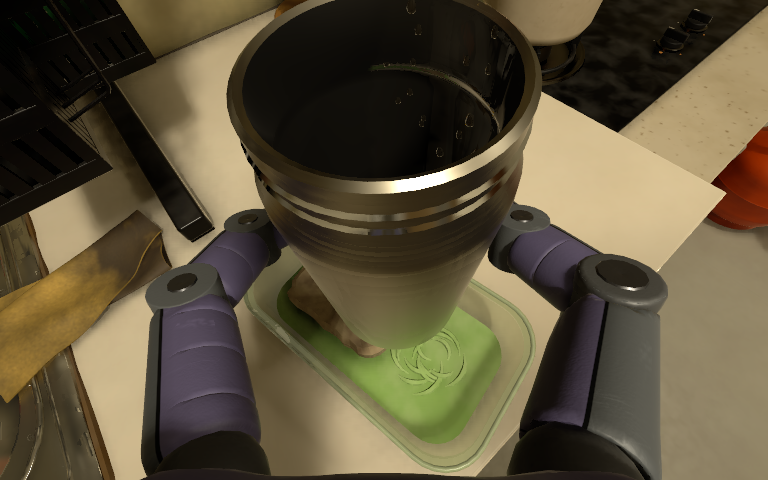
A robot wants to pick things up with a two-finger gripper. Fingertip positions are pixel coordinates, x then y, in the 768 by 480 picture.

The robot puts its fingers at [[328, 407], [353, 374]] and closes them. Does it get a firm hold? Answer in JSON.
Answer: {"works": true}

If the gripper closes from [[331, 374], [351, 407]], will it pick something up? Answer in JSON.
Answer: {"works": false, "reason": "too_narrow"}

